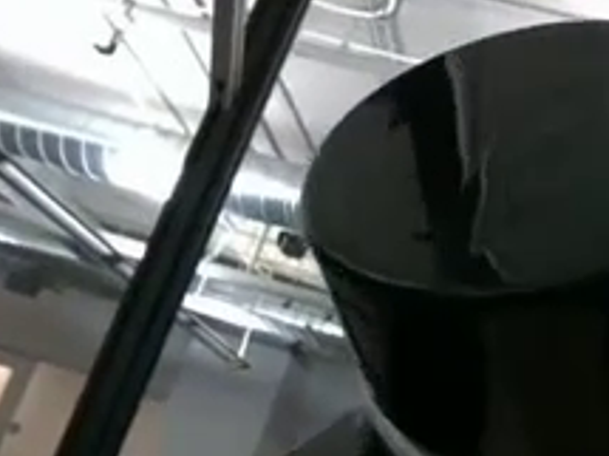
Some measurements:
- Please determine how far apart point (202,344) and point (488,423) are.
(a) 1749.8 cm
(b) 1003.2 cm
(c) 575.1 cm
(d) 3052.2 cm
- c
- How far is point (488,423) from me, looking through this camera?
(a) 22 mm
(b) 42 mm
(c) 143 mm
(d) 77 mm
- d
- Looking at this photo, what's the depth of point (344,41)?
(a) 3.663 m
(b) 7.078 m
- a
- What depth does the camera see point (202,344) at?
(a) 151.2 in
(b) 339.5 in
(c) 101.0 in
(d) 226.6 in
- d
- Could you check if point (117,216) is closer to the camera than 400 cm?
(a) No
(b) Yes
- a
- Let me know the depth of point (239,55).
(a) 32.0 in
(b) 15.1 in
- a
